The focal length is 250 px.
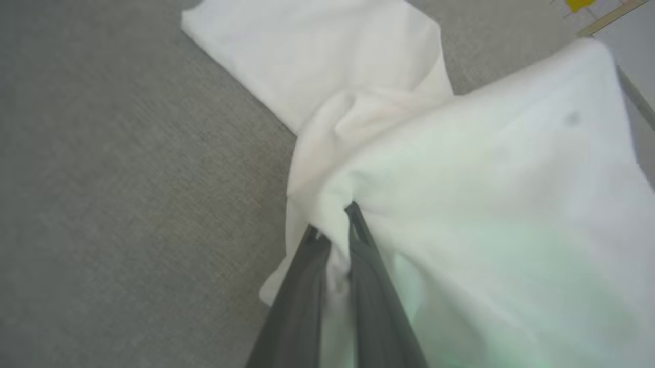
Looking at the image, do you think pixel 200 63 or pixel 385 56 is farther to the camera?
pixel 385 56

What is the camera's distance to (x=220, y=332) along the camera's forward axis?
4.56 inches

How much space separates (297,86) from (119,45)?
88 mm

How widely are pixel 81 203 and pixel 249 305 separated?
89mm

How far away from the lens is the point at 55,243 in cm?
10.7

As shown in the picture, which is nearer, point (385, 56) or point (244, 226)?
point (244, 226)

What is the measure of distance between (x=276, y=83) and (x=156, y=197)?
8.1 cm

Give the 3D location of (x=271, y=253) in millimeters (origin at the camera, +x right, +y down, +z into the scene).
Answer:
(-27, 35, 124)

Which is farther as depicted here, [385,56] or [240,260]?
[385,56]

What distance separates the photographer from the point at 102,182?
0.368ft

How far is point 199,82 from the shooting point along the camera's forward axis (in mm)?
126

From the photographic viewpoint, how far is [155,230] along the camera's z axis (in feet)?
0.38

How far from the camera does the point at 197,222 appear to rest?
11.9 cm

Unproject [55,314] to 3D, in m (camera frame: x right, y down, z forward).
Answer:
(-0.119, 0.059, 0.104)

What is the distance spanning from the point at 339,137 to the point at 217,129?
6.0 centimetres

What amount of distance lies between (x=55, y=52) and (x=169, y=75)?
54 millimetres

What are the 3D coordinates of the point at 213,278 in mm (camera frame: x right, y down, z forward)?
(-53, 45, 118)

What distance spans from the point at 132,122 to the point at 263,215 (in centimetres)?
7.5

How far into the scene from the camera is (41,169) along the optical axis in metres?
0.11

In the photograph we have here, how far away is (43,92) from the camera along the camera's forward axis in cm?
11.1

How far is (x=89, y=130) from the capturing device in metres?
0.11
